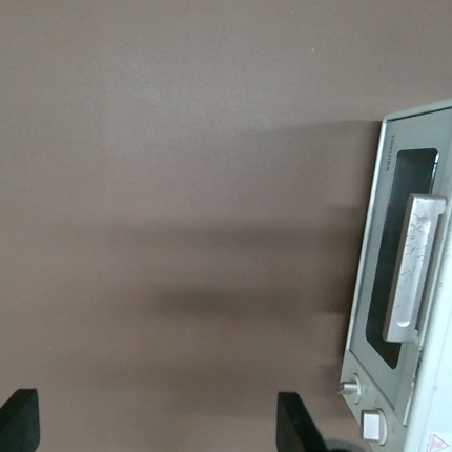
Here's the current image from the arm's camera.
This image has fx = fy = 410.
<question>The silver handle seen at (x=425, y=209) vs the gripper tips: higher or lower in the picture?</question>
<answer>In the picture, the silver handle seen at (x=425, y=209) appears higher than the gripper tips.</answer>
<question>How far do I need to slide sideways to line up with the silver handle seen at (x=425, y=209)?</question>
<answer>For the silver handle seen at (x=425, y=209): 20.7 centimeters to the right.</answer>
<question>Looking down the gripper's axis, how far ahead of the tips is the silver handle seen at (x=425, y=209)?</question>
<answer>19.6 centimeters from the fingertips.</answer>
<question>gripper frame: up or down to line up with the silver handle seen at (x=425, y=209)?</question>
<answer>To aim directly at the silver handle seen at (x=425, y=209), the end effector must shift, in its own frame, up.</answer>
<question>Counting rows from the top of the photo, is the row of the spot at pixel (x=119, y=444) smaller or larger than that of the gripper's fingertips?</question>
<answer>The row number is larger for the spot at pixel (x=119, y=444).</answer>
